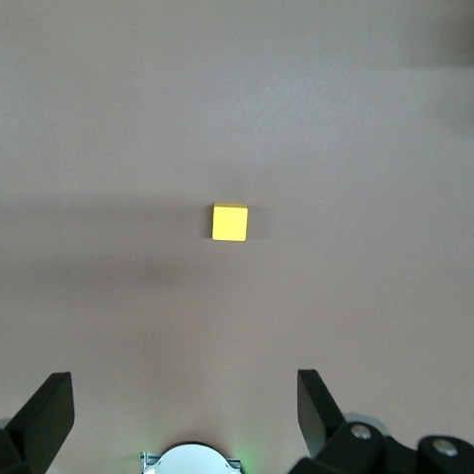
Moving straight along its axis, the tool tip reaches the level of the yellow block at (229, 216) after 40.3 centimeters.
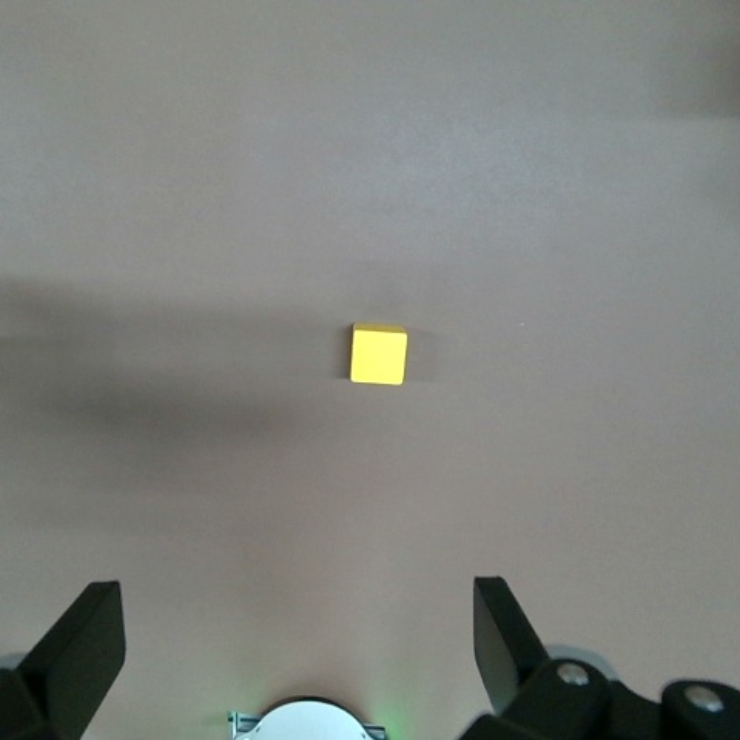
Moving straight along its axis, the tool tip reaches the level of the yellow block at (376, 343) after 39.5 centimeters.
